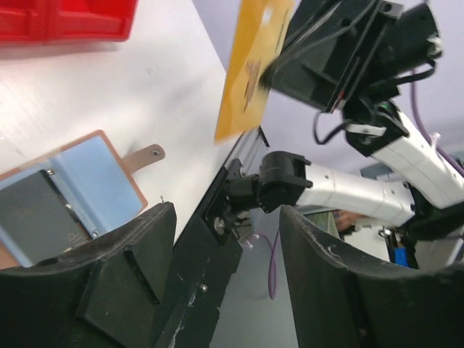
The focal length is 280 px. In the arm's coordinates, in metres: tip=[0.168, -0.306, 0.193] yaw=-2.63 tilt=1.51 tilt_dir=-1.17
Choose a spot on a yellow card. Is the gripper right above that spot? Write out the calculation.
Yellow card: pixel (263, 18)
Where the gripper would land: (39, 253)
Gap right in the picture ≈ -0.033 m, ignoring height (the point only appears right of the landing spot because of the viewpoint)
Gap up in the picture ≈ 0.091 m
Picture right, in the arm's axes = (cos(yaw), sin(yaw)) = (cos(-2.63), sin(-2.63)) = (-0.872, -0.490)
Picture up, in the arm's axes = (-sin(yaw), cos(yaw)) = (0.490, -0.872)
Move = gap right × picture right + gap up × picture up = -0.033 × (-0.872, -0.490) + 0.091 × (0.490, -0.872) = (0.073, -0.063) m
Goal = tip + move = (0.168, -0.306) + (0.073, -0.063) = (0.241, -0.369) m
Distance to move = √(0.073² + (-0.063)²) = 0.096 m
Lined up (within 0.02 m)? 0.096 ≥ 0.02, so no
